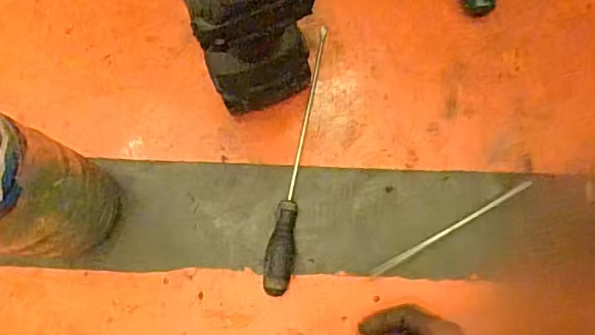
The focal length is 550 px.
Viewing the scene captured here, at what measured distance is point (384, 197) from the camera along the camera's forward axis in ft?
1.614

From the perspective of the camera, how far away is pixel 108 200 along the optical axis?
492 millimetres

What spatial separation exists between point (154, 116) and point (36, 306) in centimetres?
19.5

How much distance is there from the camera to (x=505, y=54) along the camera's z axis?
51.0 cm

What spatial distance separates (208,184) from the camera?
0.498 meters

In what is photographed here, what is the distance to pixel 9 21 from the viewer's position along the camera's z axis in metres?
0.535

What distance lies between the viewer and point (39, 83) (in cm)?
52.1

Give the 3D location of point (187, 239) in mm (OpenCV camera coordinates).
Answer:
(-98, 64, 494)

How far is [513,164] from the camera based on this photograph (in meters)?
0.484

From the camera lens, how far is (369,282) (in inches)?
18.75

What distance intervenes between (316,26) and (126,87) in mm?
186

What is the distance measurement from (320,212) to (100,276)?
0.200m

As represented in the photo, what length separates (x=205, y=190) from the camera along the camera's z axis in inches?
19.59

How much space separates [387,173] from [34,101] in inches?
13.09

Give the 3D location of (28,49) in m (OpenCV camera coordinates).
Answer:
(-0.257, -0.112, 0.530)

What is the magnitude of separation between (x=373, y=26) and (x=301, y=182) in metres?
0.160

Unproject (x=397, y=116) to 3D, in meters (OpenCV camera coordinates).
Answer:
(0.090, -0.046, 0.501)

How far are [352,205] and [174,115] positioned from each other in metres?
0.183
